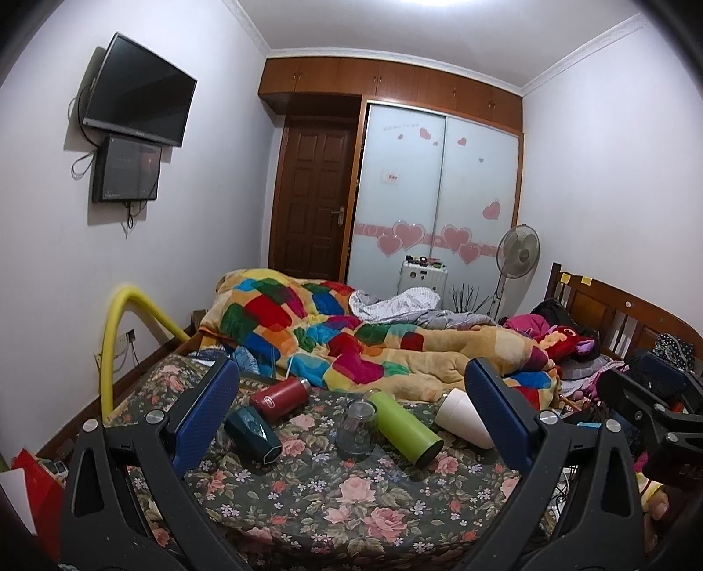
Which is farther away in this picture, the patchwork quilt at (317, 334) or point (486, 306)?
Point (486, 306).
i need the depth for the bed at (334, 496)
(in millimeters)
313 millimeters.
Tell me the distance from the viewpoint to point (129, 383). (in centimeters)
101.3 centimeters.
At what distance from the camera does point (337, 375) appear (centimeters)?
74.5 centimeters.
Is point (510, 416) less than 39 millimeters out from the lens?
No.
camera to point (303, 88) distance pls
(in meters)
1.989 meters.
